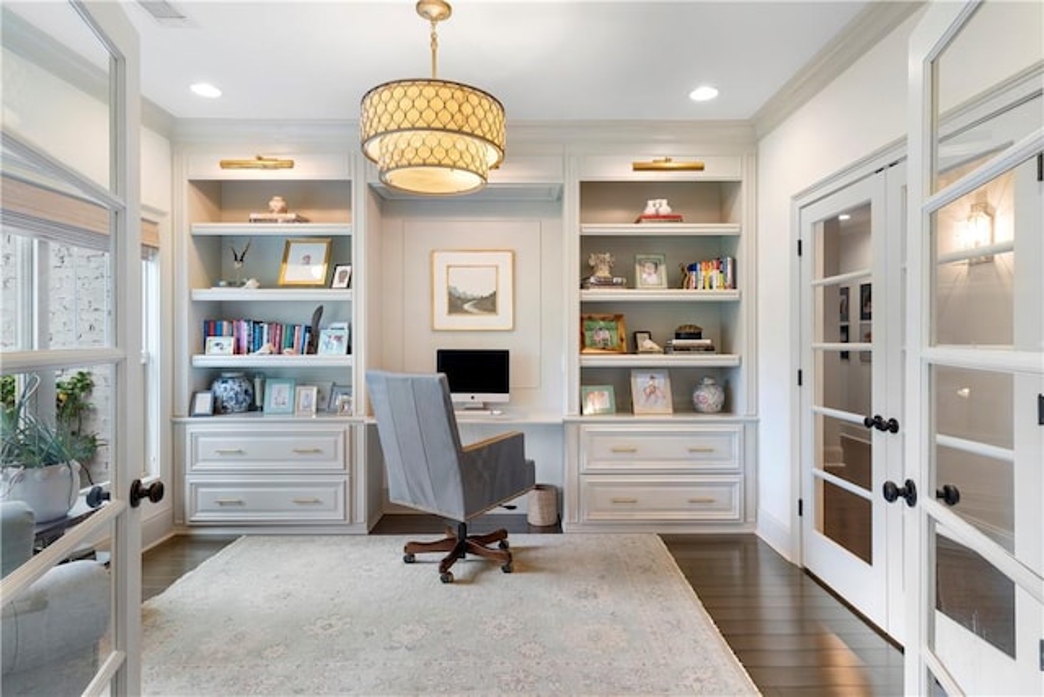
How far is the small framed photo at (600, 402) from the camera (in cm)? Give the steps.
Edges: (581, 400), (615, 400)
True size ~ 23.5 cm
Size in pixels = 615 - 581 = 34 px
Focal length ~ 530 px
Depth = focal length * true size / size in pixels = 530 * 23.5 / 34 = 366.3 cm
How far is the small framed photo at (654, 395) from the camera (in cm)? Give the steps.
Edges: (651, 369), (651, 415)
True size ~ 31.2 cm
Size in pixels = 415 - 369 = 46 px
Depth = focal length * true size / size in pixels = 530 * 31.2 / 46 = 359.5 cm
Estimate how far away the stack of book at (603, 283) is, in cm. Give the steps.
Edges: (580, 283), (626, 282)
True size ~ 31.1 cm
Size in pixels = sqrt((626 - 580)**2 + (283 - 282)**2) = 46 px
Depth = focal length * true size / size in pixels = 530 * 31.1 / 46 = 358.3 cm
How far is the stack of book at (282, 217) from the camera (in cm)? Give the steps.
Edges: (248, 218), (307, 218)
True size ~ 39.1 cm
Size in pixels = 307 - 248 = 59 px
Depth = focal length * true size / size in pixels = 530 * 39.1 / 59 = 351.2 cm
